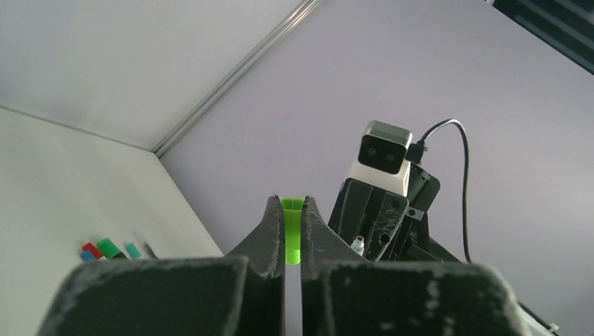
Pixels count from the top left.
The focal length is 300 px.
I want to know how far the surface at column 3, row 220 is from the camera.
Answer:
0.383 meters
What's the distance between the surface at column 342, row 52 and the surface at column 3, row 220?
Answer:
0.779 meters
I'd like the distance from the camera to the surface at column 229, row 208.
Answer:
0.838 meters
Let me know the depth of the surface at column 351, row 86.
Answer:
0.812 meters
what is distance between the surface at column 61, row 172 and the surface at column 233, row 189
Answer:
0.402 meters
